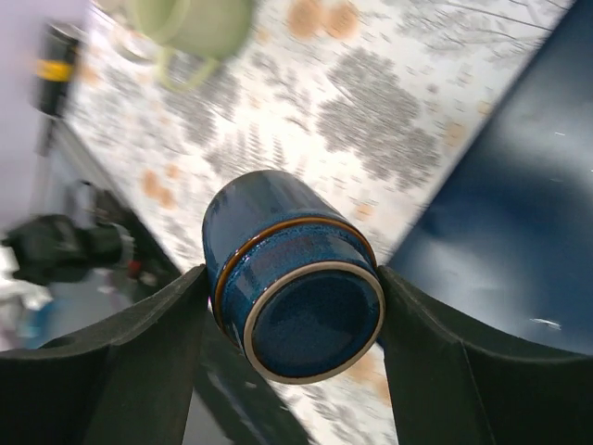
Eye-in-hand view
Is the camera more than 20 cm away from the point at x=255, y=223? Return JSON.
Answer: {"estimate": false}
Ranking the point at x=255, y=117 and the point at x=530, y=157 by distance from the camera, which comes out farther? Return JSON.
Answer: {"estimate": "point at x=255, y=117"}
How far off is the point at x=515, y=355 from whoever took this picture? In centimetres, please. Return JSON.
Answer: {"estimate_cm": 6.0}
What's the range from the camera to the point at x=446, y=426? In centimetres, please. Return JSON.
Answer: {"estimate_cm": 7.5}
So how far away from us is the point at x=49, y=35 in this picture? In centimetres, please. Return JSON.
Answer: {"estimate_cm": 56.2}
